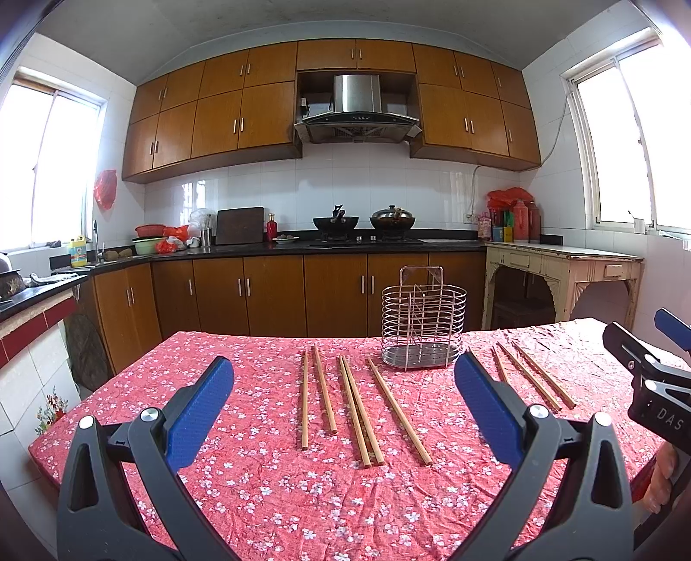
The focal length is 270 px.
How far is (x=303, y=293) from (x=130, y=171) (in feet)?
6.122

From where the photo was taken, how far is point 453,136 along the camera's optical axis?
1.586m

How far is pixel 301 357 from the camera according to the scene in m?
0.477

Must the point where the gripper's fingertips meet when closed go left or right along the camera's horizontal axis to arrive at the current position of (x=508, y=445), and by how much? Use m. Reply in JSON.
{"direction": "right", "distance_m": 0.051}

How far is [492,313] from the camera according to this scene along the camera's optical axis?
149.7cm

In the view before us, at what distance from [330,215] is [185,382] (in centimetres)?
181.4

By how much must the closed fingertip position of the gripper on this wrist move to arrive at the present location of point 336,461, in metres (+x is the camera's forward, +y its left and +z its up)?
(0.101, 0.008, -0.154)

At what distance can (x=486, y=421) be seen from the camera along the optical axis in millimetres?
76

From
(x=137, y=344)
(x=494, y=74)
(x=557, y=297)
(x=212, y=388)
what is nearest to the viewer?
(x=212, y=388)

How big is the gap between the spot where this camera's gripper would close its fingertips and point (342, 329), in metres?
1.507

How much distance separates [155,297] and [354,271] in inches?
55.96

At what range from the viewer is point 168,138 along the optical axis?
1.537 meters

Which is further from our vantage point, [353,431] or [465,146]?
[465,146]

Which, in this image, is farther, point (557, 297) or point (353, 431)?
point (557, 297)

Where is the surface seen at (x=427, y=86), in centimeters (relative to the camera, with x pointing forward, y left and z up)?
(151.2, -61.0, 143.4)

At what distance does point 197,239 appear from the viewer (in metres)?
1.954

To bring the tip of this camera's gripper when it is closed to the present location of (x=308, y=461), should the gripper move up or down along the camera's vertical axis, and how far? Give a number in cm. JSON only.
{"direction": "down", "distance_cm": 15.5}

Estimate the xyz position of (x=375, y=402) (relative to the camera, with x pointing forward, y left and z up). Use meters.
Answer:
(0.337, -0.042, -0.168)

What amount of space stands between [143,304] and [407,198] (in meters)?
2.114

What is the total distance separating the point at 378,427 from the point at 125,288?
168.9 cm

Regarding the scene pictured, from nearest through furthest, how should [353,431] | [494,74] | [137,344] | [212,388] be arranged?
[212,388] < [353,431] < [137,344] < [494,74]

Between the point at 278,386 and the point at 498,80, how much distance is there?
8.418 feet

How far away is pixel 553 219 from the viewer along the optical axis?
1.601 metres

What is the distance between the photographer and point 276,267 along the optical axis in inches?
60.35

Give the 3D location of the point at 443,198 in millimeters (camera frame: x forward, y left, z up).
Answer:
(2021, -813, 677)

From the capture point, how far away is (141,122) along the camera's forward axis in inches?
58.48

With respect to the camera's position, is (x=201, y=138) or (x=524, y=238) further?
(x=524, y=238)
